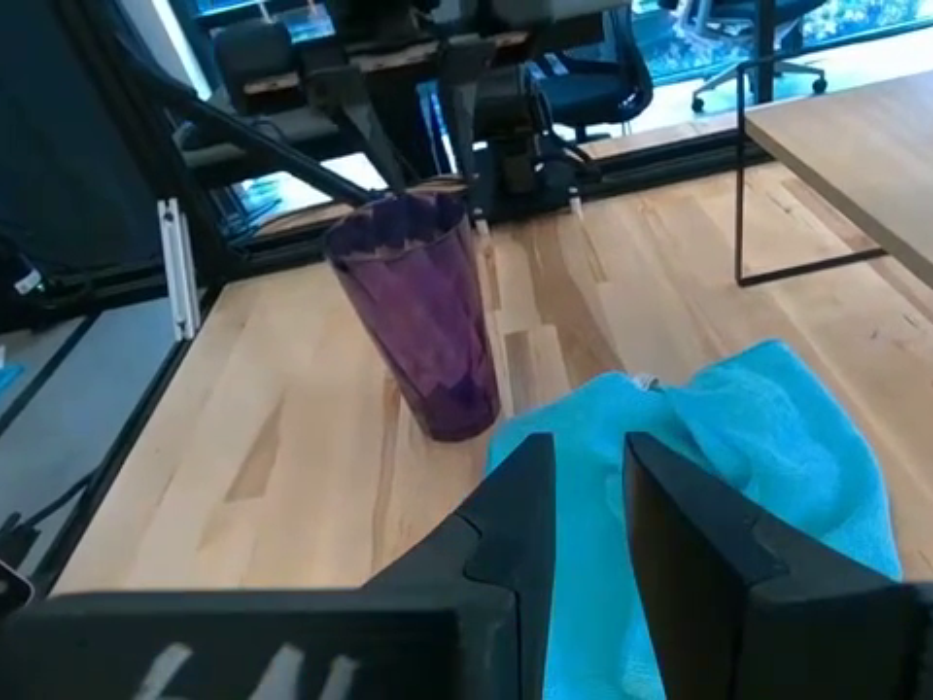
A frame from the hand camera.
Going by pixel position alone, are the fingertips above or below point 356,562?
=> Above.
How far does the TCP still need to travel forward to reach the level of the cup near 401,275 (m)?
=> 0.251 meters.
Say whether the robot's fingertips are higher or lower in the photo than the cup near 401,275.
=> Lower.
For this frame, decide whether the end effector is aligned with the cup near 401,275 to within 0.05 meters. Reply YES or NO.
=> NO.
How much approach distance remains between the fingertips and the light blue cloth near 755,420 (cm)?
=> 22.6 centimeters.
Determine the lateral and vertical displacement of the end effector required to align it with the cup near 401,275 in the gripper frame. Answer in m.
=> 0.088 meters left, 0.029 meters down.
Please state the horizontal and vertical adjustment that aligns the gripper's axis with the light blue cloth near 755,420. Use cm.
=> 11.3 centimeters right, 10.8 centimeters down.
